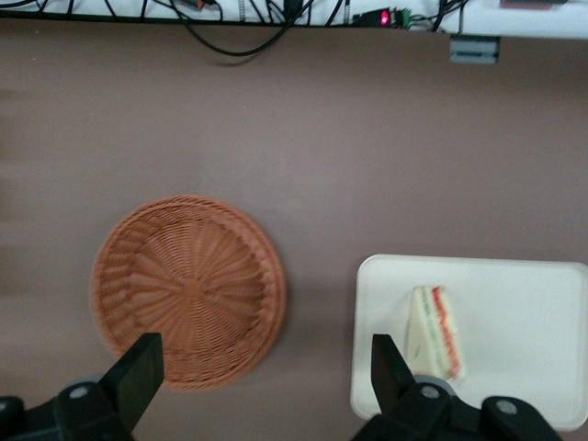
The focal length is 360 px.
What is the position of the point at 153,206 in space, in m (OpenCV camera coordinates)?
(-0.212, -0.028, 0.528)

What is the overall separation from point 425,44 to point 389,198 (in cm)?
25.9

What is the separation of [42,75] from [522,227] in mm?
828

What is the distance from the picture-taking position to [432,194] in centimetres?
57.6

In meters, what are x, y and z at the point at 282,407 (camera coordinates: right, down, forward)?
(-0.023, 0.299, 0.581)

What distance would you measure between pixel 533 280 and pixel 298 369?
40.8 cm

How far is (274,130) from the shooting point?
582mm

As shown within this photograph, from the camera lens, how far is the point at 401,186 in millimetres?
577

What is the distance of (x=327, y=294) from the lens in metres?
0.580

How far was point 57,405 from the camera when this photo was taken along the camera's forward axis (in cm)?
9.9

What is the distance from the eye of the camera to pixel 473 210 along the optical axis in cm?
57.5

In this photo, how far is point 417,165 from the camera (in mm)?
577

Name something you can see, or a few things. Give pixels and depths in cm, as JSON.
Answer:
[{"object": "tray", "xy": [524, 304], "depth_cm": 57.2}]

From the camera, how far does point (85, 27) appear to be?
1.934 ft

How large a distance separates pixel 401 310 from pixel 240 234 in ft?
0.943
